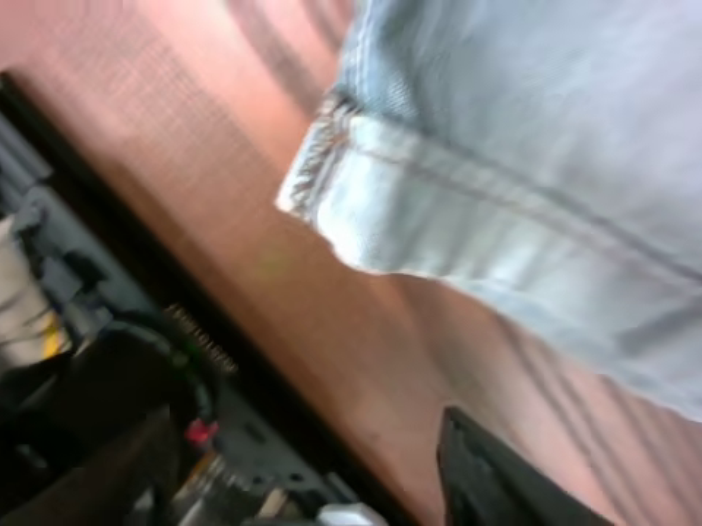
Question: Quick one: depth of pixel (x=489, y=43)? Tell me briefly.
Answer: The z-distance from the camera to pixel (x=489, y=43) is 12.3 centimetres.

Question: Work out whether pixel (x=73, y=421) or pixel (x=617, y=22) is the more distant one. Tell me briefly.
Answer: Of pixel (x=73, y=421) and pixel (x=617, y=22), the more remote from the camera is pixel (x=73, y=421).

Question: What's the length of the vector from pixel (x=617, y=22) to pixel (x=129, y=273)? Tell me briefly.
Answer: Straight-line distance, pixel (x=617, y=22) to pixel (x=129, y=273): 19.2 centimetres.

Question: Is pixel (x=543, y=329) farther from the camera than pixel (x=129, y=273)?
Answer: nope

Question: Is it the case that pixel (x=556, y=162) lies farther from the camera than pixel (x=274, y=376)?
Answer: nope

